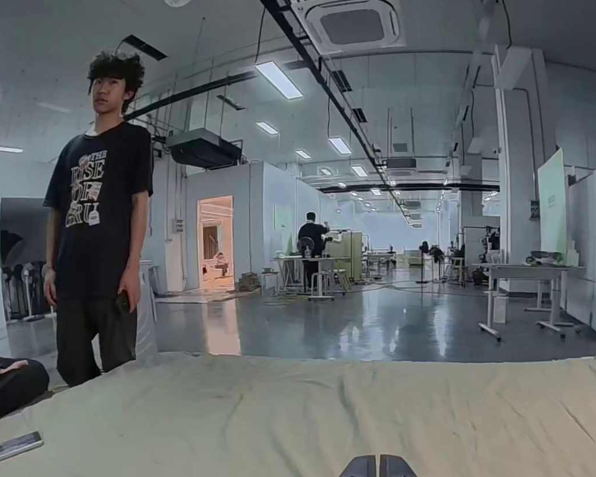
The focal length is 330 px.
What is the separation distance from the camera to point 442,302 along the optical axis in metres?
4.762

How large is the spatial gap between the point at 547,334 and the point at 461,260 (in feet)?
12.244

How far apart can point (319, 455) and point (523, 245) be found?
5789 millimetres

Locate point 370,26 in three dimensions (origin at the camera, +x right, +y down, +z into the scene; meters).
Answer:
(0.610, -2.319, 3.080)

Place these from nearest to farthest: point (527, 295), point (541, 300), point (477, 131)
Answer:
point (541, 300) → point (527, 295) → point (477, 131)

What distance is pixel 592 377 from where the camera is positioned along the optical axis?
1.923 feet

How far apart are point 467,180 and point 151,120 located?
726.7cm

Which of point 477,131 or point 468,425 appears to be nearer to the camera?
point 468,425

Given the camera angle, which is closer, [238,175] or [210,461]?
[210,461]

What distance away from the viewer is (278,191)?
306.30 inches

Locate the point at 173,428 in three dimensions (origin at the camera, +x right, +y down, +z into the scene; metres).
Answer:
(-0.288, 0.379, 0.596)

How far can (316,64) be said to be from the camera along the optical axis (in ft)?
16.318

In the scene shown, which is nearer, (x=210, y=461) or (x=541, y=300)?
(x=210, y=461)

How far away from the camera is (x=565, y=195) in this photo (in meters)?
2.960

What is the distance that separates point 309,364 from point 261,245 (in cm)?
640.0

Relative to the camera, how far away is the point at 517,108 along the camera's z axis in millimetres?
4984

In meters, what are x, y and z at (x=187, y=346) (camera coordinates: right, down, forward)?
(-1.217, 1.071, 3.282)

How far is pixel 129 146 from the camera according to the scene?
1168 mm

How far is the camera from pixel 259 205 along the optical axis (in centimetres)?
740.2

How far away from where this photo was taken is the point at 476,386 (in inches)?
26.68

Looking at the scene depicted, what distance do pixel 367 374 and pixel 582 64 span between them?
762.3cm

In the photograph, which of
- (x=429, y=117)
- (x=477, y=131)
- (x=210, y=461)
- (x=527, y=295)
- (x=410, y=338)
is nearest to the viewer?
(x=210, y=461)

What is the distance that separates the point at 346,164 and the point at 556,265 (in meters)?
5.860
